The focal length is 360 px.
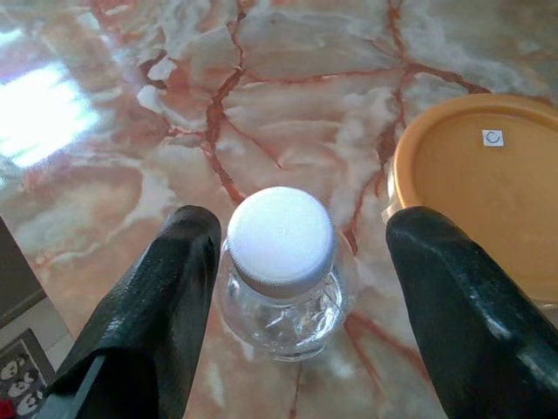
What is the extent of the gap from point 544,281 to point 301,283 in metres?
0.141

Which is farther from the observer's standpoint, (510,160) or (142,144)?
(142,144)

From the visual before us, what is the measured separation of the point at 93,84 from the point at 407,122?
27.9 cm

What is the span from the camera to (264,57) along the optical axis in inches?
12.90

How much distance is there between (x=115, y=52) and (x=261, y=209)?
1.062 feet

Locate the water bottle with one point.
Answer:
[284, 270]

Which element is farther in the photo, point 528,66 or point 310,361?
point 528,66

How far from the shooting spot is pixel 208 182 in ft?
0.866

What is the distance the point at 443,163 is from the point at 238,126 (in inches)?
6.29

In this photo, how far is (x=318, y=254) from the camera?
0.090 m

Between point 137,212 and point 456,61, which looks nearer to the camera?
point 137,212

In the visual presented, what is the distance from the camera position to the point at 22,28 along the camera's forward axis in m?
0.364

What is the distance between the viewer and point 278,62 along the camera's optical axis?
1.063 feet

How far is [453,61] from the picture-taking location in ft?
1.041

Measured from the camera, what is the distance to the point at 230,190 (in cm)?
26.0

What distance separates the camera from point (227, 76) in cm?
31.7

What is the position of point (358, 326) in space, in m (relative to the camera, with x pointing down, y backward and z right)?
(0.071, -0.212, 0.046)

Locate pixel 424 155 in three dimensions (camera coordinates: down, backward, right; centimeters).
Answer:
(-3.0, -20.6, 8.3)
